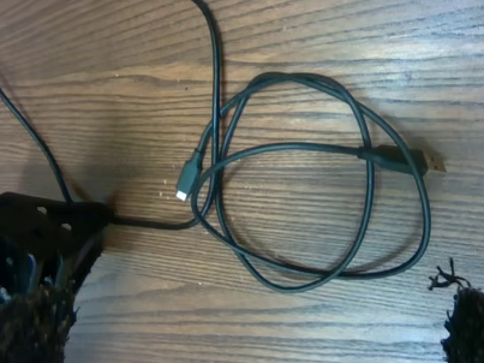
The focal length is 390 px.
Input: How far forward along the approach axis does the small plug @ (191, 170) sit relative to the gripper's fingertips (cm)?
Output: 17.4 centimetres
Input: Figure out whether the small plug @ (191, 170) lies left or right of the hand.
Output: left
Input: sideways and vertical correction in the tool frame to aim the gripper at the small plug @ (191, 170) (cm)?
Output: left: 5.2 centimetres, down: 4.6 centimetres
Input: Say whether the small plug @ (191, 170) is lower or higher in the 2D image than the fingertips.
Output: higher
